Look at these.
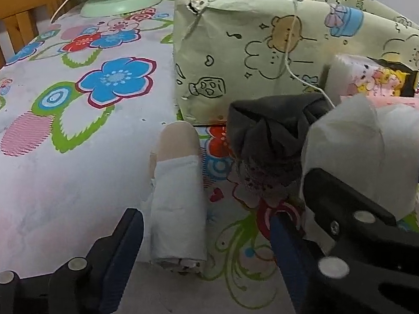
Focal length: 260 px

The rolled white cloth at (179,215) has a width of 1.2 inches.
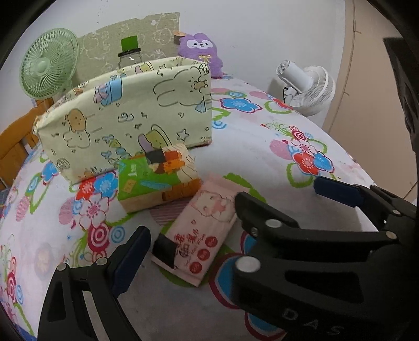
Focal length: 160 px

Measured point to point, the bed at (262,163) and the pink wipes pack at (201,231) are 4.1 inches apart.
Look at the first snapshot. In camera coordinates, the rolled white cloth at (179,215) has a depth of 4.9 inches.
